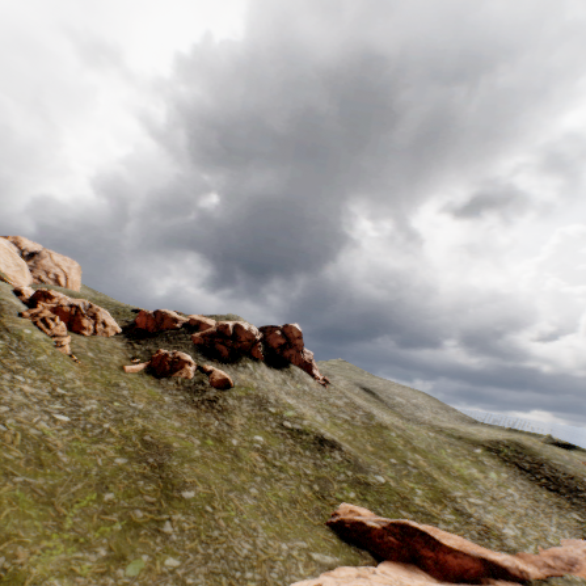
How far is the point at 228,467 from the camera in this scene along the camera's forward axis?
3926 centimetres

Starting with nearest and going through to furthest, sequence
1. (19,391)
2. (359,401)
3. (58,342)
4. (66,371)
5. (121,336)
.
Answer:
(19,391) < (66,371) < (58,342) < (121,336) < (359,401)

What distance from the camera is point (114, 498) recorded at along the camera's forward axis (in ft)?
98.4

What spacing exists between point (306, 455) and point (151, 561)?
2364 centimetres

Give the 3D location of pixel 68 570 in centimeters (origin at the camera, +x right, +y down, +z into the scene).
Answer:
(-1349, 1678, 2274)

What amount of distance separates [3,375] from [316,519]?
1314 inches

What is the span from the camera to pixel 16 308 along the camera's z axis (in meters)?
52.7

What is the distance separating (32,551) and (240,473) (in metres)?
19.3

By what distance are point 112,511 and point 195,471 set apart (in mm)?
8840

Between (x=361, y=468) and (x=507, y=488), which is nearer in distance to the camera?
(x=361, y=468)

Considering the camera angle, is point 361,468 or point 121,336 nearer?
point 361,468

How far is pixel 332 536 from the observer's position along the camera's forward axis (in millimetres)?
34805

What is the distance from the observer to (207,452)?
40439mm

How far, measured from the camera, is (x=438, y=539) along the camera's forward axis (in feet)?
115

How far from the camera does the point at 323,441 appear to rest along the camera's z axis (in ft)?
164

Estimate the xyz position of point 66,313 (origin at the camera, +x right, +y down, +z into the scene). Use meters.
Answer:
(-32.76, 3.41, 58.99)

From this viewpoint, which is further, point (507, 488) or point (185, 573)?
point (507, 488)

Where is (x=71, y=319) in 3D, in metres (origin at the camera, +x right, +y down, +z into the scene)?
(-32.04, 4.16, 59.00)

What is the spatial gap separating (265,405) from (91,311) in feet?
100

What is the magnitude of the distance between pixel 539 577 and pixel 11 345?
189ft

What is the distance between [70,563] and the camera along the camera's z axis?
76.5ft

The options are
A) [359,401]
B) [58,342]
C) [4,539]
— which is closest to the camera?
[4,539]

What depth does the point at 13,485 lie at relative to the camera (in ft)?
89.8
